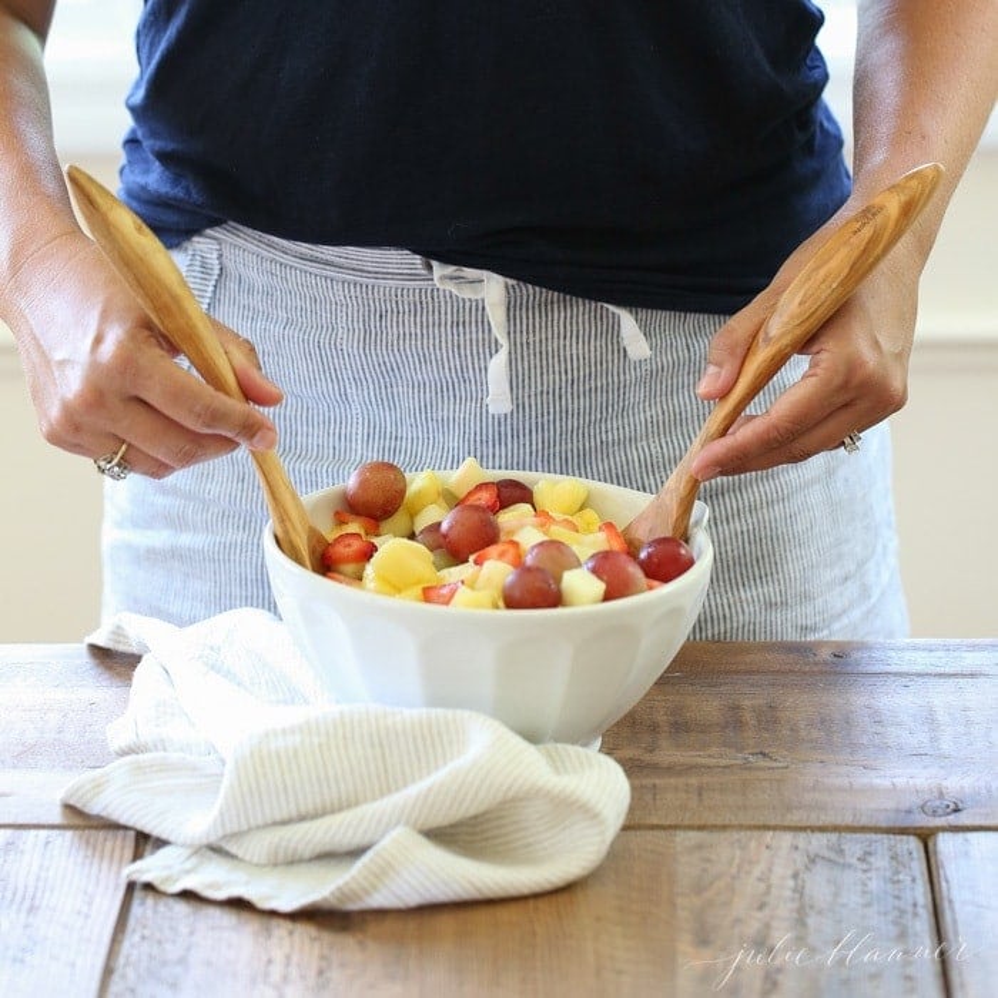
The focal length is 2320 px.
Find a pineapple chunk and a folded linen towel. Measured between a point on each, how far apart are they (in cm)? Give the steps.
Pineapple chunk: pixel (402, 566), depth ≈ 132.0 cm
Folded linen towel: pixel (332, 784), depth ≈ 125.3 cm
Gap in the image plane ≈ 12.1 cm
Depth gap = 132.0 − 125.3 = 6.7 cm
Total distance = √(gap in the image plane² + depth gap²) = √(12.1² + 6.7²) = 13.8 cm
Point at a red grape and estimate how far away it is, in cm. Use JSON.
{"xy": [531, 589], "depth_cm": 126.8}
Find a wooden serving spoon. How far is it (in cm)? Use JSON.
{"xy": [188, 340], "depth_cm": 134.5}
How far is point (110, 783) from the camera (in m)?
1.301
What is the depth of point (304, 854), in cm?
124.8
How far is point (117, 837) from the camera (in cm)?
128.2
